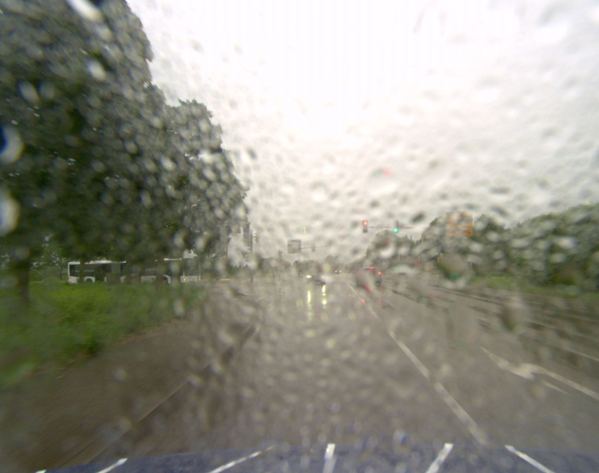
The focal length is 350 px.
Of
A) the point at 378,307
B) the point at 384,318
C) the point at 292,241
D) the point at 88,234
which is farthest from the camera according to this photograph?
the point at 292,241

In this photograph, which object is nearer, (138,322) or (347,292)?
(138,322)

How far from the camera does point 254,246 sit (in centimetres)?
4082

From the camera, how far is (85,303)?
12.6 metres

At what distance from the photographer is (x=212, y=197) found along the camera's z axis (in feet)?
54.1

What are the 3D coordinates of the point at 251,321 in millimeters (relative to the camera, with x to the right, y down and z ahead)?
(-1325, 2464, 9930)

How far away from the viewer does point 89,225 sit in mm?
6661

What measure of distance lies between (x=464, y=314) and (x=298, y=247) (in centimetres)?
5458

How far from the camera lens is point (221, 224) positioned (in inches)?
684

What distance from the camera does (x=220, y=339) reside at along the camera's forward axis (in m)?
7.38

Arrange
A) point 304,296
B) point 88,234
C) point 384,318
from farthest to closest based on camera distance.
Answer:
point 304,296
point 384,318
point 88,234

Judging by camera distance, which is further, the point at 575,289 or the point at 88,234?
the point at 575,289

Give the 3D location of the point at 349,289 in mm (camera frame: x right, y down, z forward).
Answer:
(3387, 3554, 22414)

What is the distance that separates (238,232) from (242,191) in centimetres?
201

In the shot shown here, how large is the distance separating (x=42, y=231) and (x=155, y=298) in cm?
820

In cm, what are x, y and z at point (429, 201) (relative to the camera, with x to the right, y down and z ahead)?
(1261, -329, 3296)

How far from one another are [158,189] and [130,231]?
3.70ft

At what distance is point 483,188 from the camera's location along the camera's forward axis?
30.9m

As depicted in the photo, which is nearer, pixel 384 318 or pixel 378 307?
pixel 384 318

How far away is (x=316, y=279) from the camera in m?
32.6

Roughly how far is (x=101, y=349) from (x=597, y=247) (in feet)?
55.0

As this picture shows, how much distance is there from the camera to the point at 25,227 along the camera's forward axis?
6.57 meters

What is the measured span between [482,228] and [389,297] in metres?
55.7
